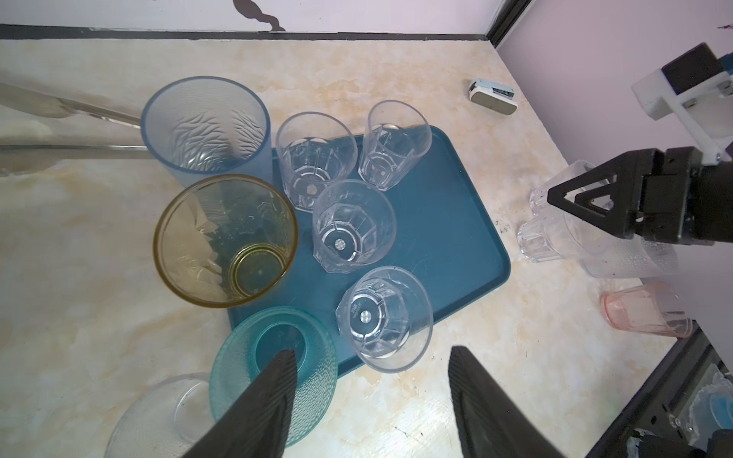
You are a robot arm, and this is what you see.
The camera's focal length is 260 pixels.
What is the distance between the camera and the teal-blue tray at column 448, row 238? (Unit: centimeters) 38.7 cm
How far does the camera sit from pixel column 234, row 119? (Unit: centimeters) 22.9 cm
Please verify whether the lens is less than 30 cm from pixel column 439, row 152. no
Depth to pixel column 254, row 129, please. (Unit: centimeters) 23.3 cm
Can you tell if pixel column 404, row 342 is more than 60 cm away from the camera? no
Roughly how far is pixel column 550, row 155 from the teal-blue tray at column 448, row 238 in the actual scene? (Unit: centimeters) 34.8 cm
